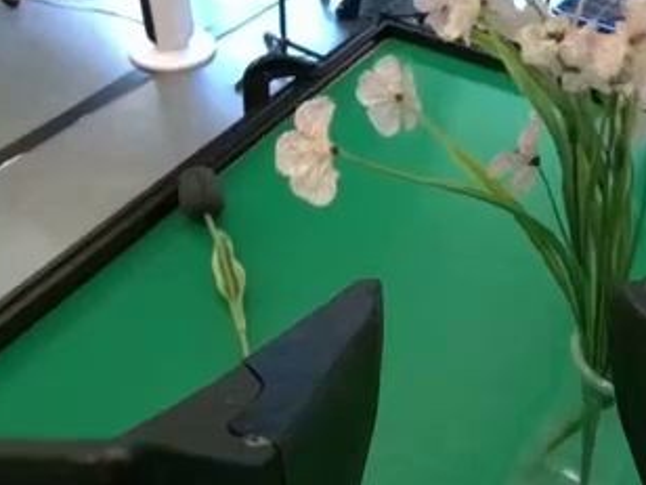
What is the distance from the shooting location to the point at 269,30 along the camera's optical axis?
2714 millimetres

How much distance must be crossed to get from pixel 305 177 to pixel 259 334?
0.255 metres

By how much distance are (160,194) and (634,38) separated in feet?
1.401

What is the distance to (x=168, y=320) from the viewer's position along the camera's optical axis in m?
0.504

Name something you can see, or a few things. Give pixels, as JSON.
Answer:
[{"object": "clear vase", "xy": [567, 471]}]

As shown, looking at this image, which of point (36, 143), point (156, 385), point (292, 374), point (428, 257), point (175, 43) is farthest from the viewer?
point (175, 43)

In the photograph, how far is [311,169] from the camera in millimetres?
255

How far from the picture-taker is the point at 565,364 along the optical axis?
466 millimetres

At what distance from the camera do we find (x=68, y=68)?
2.492 meters

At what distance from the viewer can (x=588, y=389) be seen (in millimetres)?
299

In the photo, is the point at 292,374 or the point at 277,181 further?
the point at 277,181

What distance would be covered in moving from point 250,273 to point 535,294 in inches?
8.65

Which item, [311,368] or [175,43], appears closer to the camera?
[311,368]

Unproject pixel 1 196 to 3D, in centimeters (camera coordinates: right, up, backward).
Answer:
(-86.5, 13.0, -197.8)

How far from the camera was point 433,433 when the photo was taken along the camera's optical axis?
0.432 m

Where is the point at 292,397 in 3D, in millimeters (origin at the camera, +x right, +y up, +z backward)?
(-3, -16, -71)

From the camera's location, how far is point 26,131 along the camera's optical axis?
2208 mm

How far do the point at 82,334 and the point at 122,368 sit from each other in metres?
0.044
